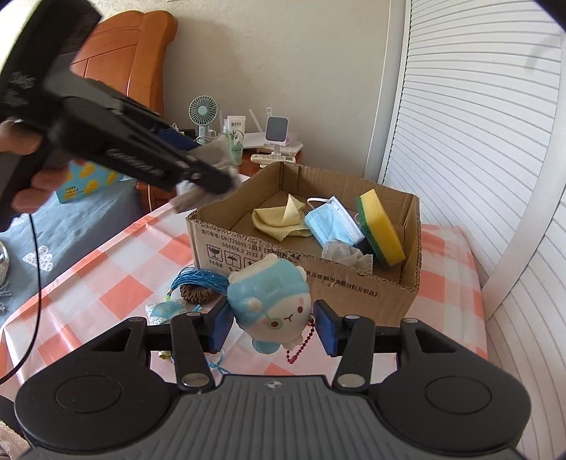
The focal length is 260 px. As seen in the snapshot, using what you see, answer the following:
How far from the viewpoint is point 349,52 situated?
2.475ft

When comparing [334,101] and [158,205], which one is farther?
[334,101]

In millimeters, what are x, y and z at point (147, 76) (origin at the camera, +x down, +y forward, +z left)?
(-568, 687, 430)

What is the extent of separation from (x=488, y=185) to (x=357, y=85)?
0.678 metres

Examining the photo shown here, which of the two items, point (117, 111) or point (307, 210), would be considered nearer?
point (117, 111)

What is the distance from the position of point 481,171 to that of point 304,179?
362mm

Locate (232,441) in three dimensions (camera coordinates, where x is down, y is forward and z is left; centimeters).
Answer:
(3.6, 3.8, 0.8)

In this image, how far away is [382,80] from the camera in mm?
786

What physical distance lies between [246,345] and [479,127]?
56.9cm

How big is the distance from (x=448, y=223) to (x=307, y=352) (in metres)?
0.475

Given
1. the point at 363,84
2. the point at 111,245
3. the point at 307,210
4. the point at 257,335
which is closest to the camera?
the point at 257,335

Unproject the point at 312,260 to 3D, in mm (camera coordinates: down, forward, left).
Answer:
(15, 238, -35)

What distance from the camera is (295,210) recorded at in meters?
0.366

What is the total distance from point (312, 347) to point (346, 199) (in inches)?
11.21

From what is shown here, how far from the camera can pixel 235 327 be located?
0.266m

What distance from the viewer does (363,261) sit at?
258mm

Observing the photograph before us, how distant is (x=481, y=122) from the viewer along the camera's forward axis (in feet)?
1.180

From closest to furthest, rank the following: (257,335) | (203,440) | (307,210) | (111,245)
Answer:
(203,440) < (257,335) < (111,245) < (307,210)

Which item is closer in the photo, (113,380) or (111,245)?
(113,380)

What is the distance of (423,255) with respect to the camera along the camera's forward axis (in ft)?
1.228

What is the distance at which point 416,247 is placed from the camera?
27.1 cm

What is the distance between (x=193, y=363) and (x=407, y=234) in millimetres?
382

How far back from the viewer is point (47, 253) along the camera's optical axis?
1.496 ft
